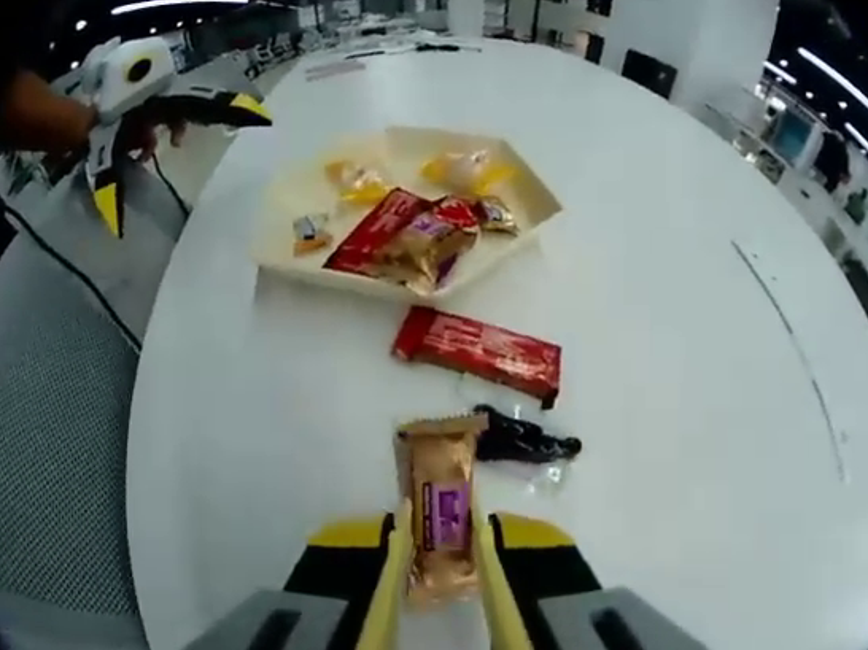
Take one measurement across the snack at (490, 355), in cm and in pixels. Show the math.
Actual size ~ 8.5 cm
Edge pixels: (401, 325), (558, 379)
Apparent size = sqrt((558 - 401)**2 + (379 - 325)**2) = 166 px
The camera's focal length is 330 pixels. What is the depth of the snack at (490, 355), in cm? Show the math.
Depth = focal length * actual size / apparent size = 330 * 8.5 / 166 = 16.9 cm
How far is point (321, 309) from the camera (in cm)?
19.2
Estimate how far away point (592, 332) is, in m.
0.187
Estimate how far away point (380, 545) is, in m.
0.081
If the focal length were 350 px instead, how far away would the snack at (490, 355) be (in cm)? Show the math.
Depth = focal length * actual size / apparent size = 350 * 8.5 / 166 = 17.9 cm
